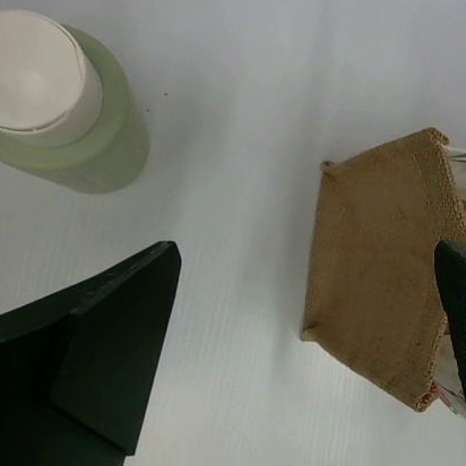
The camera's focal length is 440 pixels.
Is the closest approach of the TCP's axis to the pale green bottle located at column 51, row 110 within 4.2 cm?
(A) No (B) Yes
A
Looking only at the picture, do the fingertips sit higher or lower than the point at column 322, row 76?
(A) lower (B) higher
A
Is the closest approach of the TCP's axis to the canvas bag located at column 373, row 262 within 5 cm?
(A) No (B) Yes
A
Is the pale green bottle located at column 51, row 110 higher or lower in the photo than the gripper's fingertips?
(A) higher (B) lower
A
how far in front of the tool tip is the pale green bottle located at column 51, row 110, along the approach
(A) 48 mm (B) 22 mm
A
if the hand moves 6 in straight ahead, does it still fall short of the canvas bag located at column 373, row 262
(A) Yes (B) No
B
